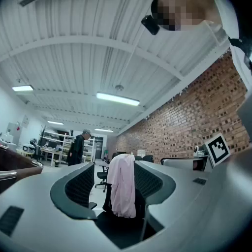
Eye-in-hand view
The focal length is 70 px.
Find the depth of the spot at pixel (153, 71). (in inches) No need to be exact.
Approximately 60 inches

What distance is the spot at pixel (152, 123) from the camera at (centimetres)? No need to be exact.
Approximately 244 centimetres

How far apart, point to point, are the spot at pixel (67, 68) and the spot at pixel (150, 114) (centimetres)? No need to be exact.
Approximately 287 centimetres

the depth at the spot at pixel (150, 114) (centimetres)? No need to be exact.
Approximately 256 centimetres

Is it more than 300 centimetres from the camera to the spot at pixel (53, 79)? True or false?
False

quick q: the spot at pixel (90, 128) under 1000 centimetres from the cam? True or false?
True

